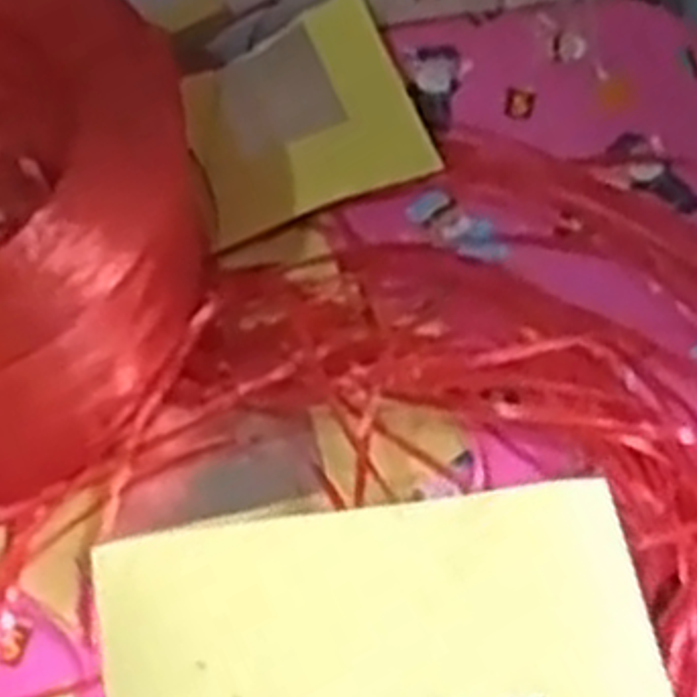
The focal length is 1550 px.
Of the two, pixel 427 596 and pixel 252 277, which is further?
pixel 252 277

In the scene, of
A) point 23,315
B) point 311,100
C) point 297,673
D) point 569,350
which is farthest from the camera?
point 311,100

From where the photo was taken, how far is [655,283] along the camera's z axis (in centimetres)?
79.2

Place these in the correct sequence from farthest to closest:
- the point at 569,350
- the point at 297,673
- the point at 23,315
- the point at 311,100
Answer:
the point at 311,100
the point at 569,350
the point at 23,315
the point at 297,673

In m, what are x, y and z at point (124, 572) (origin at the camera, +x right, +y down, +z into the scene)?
(-0.067, 0.067, 0.462)

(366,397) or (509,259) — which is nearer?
(366,397)

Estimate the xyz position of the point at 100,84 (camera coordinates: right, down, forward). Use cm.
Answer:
(-11.8, -12.5, 72.8)

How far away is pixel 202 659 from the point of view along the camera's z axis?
1.462ft

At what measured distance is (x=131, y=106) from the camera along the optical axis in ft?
2.40

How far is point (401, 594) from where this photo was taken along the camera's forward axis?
0.46 meters

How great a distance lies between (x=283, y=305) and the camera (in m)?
0.77

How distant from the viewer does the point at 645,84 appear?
0.87 metres

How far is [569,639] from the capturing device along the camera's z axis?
45.0 centimetres

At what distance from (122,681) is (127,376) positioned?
322 millimetres

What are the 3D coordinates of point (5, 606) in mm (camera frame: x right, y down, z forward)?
(-157, 118, 702)

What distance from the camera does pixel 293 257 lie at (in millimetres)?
805

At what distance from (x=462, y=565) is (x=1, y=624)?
31.3 centimetres

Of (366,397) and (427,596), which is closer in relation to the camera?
(427,596)

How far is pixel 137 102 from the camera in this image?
2.402 ft

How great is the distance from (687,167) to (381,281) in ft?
0.62

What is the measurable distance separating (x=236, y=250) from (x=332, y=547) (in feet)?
1.21

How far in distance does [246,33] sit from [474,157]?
17.2 centimetres

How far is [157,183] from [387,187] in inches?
5.33
